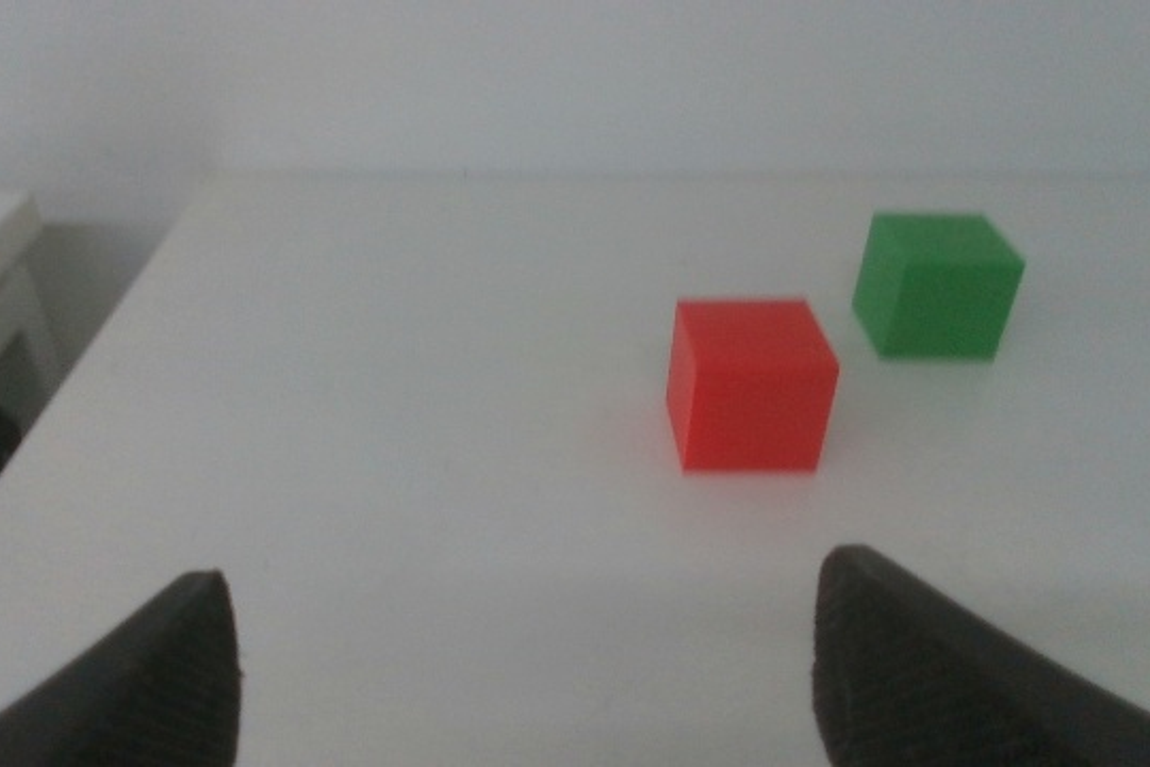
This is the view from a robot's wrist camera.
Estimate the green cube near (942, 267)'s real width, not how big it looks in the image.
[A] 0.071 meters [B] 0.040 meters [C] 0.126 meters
[A]
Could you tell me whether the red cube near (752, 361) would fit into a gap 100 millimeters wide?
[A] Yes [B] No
[A]
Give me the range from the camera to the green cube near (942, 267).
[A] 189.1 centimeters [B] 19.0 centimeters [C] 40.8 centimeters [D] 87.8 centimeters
[C]
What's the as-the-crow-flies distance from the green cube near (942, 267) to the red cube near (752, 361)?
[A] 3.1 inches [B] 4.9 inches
[B]
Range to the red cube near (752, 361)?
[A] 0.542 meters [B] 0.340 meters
[B]
